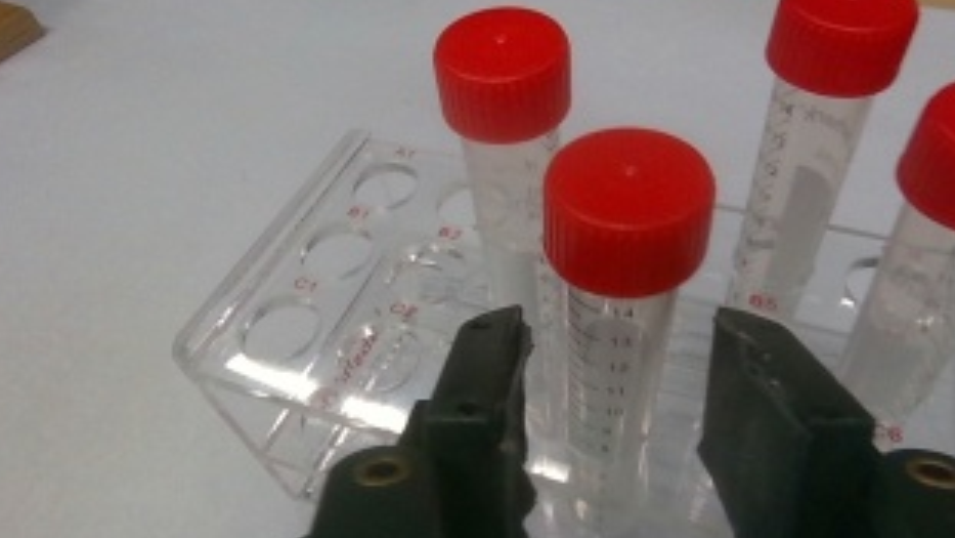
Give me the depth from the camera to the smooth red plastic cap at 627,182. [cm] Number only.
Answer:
6.7
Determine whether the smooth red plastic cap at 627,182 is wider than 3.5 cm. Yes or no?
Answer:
no
